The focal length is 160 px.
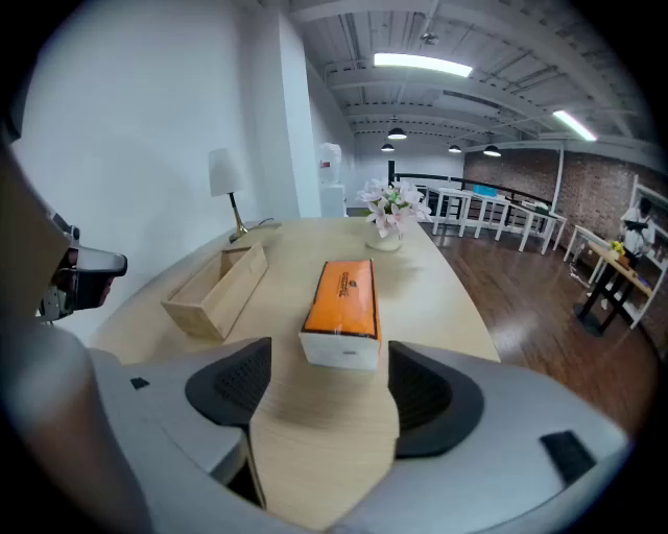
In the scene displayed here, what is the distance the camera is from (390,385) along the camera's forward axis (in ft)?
0.250

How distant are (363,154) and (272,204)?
4563 millimetres

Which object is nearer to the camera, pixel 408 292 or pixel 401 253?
pixel 408 292

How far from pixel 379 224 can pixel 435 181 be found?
4.512 metres

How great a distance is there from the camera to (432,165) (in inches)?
155.45

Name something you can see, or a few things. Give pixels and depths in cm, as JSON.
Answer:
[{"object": "tissue box", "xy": [342, 312], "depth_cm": 17.3}]

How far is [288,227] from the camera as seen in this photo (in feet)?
2.347

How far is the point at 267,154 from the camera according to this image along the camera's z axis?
95.0cm

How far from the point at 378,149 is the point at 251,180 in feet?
15.758

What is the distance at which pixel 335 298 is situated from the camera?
19.3 cm

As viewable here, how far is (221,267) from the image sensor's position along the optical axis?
362mm

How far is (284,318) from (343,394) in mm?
160

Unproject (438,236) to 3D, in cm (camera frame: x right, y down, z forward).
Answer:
(170.7, -47.3, 223.3)

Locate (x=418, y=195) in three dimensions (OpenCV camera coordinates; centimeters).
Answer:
(21.1, -17.4, 34.4)

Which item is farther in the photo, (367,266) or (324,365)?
(367,266)

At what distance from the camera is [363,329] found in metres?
0.153

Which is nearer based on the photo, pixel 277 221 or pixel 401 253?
pixel 401 253

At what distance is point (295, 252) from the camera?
0.485m
